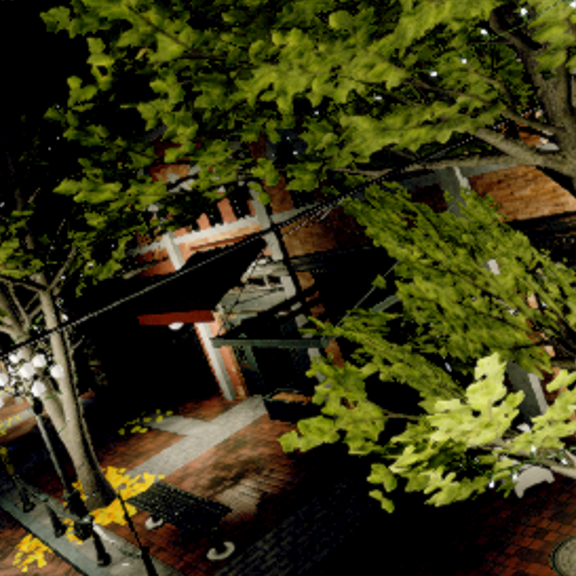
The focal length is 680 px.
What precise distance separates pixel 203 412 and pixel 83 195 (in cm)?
1350

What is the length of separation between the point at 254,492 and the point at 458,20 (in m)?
9.81

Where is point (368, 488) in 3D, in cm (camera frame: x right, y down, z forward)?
(106, 302, 1102)

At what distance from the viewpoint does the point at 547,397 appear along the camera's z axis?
10.1 m

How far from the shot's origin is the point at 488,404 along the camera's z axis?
12.3 ft

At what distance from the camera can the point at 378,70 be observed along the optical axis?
12.2 feet

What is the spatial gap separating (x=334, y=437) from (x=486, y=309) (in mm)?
1374

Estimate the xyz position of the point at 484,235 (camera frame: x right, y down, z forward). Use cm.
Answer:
(149, -45, 592)

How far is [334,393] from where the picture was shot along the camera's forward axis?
210 inches

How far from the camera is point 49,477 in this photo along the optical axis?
15.6 meters

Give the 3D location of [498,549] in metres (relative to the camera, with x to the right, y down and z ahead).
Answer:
(2.32, 3.05, 8.91)

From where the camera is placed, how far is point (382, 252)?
36.4ft

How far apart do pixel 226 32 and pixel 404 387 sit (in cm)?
1007

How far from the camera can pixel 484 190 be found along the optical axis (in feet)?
30.9

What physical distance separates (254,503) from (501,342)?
7.85 m

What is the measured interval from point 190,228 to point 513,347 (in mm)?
11740

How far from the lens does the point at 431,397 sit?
5347 mm

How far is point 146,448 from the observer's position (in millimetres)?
15535
